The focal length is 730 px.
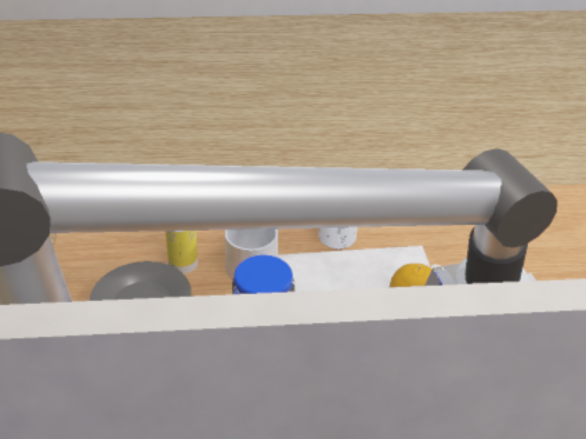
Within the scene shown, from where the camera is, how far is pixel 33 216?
0.55 meters

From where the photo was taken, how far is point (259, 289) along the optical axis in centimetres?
98.9

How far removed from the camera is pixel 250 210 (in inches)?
24.48

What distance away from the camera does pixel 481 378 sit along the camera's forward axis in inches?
14.39

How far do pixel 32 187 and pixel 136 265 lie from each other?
2.157 feet

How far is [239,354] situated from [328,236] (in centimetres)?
91.3

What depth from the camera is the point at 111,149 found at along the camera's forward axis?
2.54 m

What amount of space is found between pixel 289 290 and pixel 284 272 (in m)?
0.03

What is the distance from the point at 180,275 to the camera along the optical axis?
117.8 centimetres

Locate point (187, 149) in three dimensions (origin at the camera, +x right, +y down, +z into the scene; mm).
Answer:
(-367, -243, 2554)

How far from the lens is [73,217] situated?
1.865 feet

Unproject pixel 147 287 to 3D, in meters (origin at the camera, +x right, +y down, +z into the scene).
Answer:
(-0.230, 0.108, 1.172)

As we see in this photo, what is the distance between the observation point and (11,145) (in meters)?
0.57

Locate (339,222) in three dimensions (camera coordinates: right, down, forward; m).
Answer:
(0.042, 0.003, 0.666)

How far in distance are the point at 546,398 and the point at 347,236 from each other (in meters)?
0.86

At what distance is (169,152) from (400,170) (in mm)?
1926

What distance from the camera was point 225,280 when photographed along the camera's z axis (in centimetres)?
119.4
